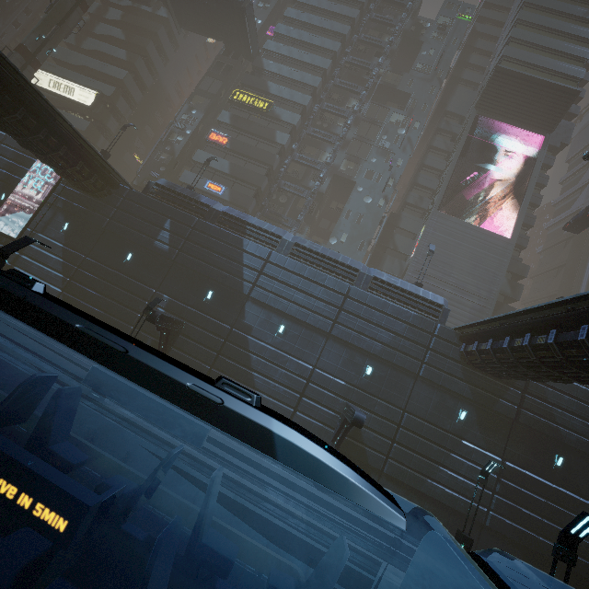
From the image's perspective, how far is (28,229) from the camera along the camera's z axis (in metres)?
21.8

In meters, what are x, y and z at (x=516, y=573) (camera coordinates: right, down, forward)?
(11.97, 15.05, 15.87)

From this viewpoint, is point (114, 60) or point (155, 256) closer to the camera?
point (155, 256)

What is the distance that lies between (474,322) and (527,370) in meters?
3.57

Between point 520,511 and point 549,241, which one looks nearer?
point 520,511

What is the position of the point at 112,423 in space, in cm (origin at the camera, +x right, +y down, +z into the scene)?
(-788, 560, 1277)

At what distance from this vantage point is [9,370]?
513 inches

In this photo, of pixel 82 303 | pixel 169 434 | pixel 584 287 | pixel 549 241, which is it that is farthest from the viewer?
pixel 549 241

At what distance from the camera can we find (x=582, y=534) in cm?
568

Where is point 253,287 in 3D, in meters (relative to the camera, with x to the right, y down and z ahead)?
(-2.84, -0.48, 20.45)

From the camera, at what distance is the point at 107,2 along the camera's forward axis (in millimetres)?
43750

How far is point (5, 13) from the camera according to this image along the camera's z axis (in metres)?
47.3

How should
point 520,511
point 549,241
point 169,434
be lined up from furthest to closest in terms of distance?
1. point 549,241
2. point 520,511
3. point 169,434

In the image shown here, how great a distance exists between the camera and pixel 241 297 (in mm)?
20094

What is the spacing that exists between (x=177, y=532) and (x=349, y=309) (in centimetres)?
1770

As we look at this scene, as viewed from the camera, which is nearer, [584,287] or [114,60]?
[114,60]

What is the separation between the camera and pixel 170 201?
2262 centimetres

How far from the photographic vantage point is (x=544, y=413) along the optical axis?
688 inches

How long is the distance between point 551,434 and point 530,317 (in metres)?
9.56

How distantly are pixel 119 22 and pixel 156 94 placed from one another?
9.78 m

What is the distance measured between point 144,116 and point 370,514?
56.2 metres

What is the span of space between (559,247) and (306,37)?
190 ft

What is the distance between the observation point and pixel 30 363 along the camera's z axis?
48.0ft
